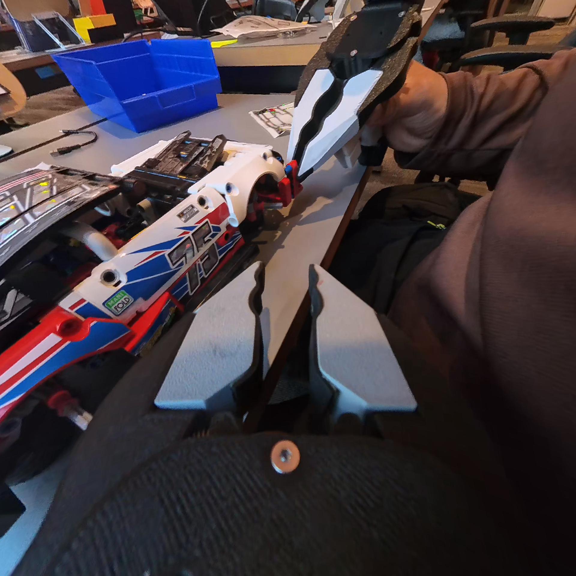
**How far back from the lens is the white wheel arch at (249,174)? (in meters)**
The depth is 0.159 m.

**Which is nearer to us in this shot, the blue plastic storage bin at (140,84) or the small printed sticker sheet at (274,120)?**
The small printed sticker sheet, by the look of it.

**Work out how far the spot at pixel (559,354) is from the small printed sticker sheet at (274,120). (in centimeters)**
Around 49.6 cm.

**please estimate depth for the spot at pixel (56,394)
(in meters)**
Looks like 0.102 m.

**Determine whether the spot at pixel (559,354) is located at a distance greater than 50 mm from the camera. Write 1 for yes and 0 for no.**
1

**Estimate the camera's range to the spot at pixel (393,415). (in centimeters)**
Around 6.1 cm.

